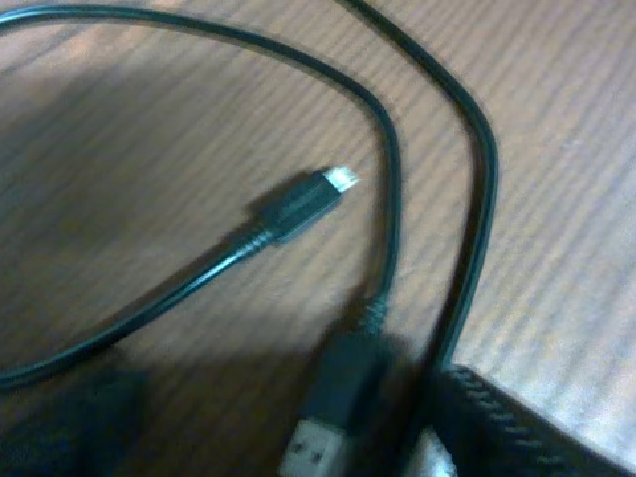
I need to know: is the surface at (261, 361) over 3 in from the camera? yes
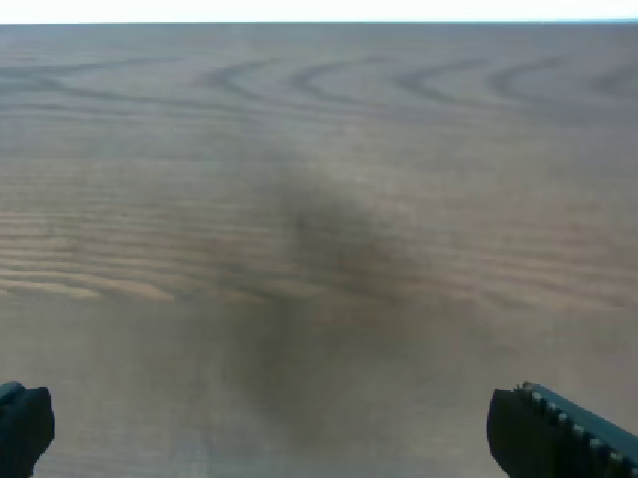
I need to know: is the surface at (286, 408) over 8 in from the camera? yes
